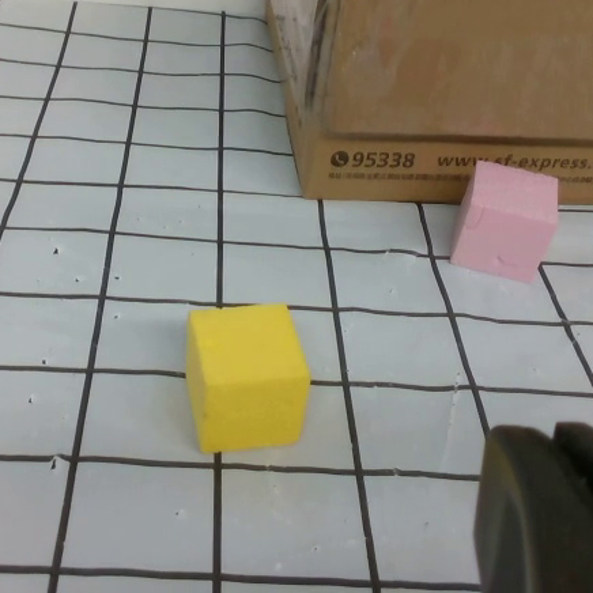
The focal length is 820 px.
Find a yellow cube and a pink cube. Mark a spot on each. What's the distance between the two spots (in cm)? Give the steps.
Yellow cube: at (249, 378), depth ≈ 26.4 cm
Pink cube: at (509, 212), depth ≈ 34.4 cm
Gap across the image ≈ 12.6 cm
Depth gap = 34.4 − 26.4 = 8.0 cm
Straight-line distance = √(gap across the image² + depth gap²) = √(12.6² + 8.0²) = 14.9 cm
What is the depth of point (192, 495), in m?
0.269
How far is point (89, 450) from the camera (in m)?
0.280
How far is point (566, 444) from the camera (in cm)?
10.3
